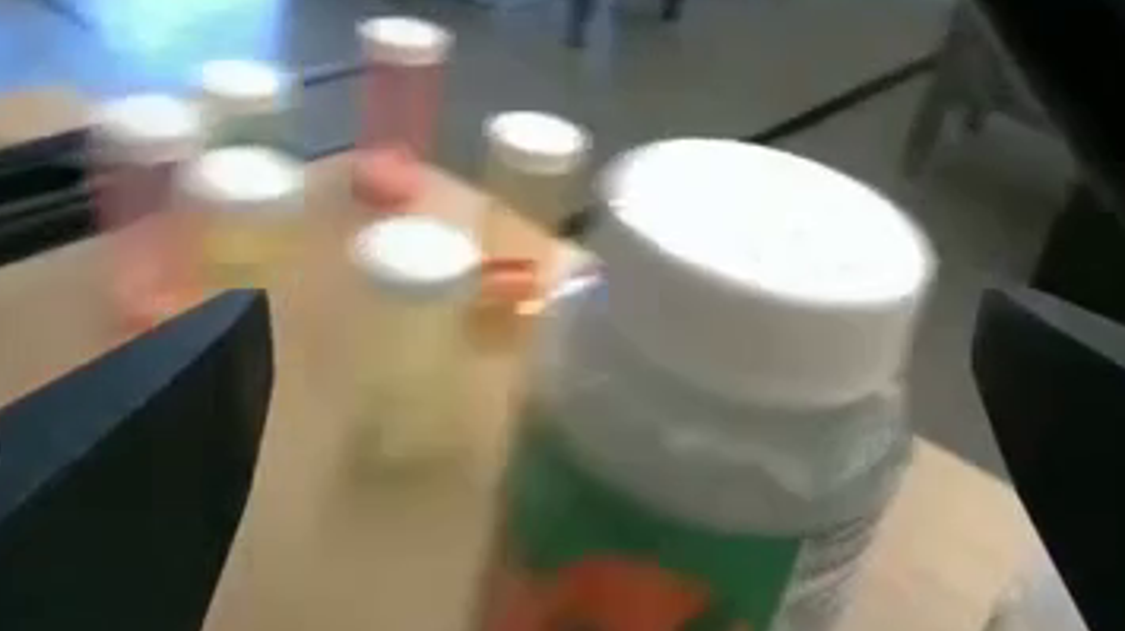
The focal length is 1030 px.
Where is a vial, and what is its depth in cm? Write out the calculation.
Pixel: (245, 179)
Opposite edges: (194, 218), (296, 218)
Size in pixels = 296 - 194 = 102 px
Physical size ≈ 2.3 cm
Depth = focal length · physical size / size in pixels = 1030 · 2.3 / 102 = 23.2 cm
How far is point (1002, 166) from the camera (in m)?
3.037
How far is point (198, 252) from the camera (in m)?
0.254
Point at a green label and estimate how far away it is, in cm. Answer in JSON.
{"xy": [632, 604], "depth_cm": 15.0}
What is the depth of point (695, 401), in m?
0.143
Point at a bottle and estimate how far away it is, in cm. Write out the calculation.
Pixel: (708, 458)
Opposite edges: (521, 421), (882, 508)
Size in pixels = √((882 - 521)² + (508 - 421)²) = 371 px
Physical size ≈ 5.5 cm
Depth = focal length · physical size / size in pixels = 1030 · 5.5 / 371 = 15.3 cm
